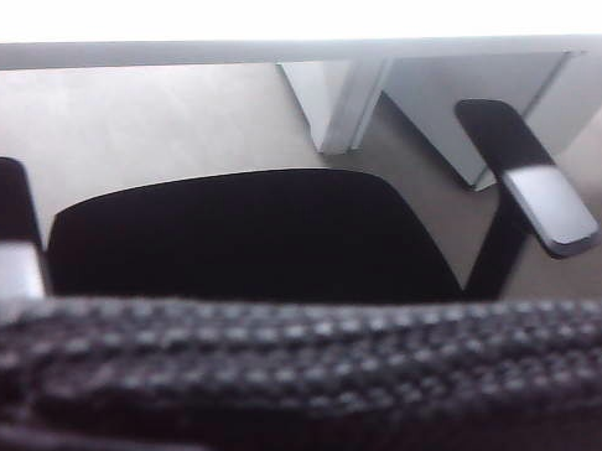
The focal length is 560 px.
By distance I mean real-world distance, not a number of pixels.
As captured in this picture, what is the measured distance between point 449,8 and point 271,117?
98.7 centimetres

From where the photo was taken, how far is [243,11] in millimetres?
476

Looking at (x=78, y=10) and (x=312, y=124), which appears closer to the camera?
(x=78, y=10)

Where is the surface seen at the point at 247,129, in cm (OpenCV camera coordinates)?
(-14.0, -25.1, 147.9)

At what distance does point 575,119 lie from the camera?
1.434 m

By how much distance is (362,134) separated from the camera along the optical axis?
1.510m

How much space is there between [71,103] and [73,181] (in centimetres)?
24.2

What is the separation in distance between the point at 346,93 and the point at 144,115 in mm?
503

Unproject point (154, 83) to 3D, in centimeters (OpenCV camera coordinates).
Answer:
(-38.0, -36.9, 149.3)

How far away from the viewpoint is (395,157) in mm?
1509

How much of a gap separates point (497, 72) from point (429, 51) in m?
0.895

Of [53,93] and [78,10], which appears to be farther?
[53,93]

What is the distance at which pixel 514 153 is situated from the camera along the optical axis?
0.679 meters

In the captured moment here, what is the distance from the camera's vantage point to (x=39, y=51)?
405 mm

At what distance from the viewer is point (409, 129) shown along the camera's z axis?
1.595 m

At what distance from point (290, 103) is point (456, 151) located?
48.0 cm

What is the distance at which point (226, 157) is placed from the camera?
140.4cm

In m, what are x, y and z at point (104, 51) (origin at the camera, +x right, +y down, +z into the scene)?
(-0.144, -0.128, 0.426)

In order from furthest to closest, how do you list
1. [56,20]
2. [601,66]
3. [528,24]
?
1. [601,66]
2. [528,24]
3. [56,20]

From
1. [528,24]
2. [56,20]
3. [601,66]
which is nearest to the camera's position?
[56,20]

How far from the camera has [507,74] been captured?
1321 mm

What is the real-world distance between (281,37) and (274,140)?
1.012 m
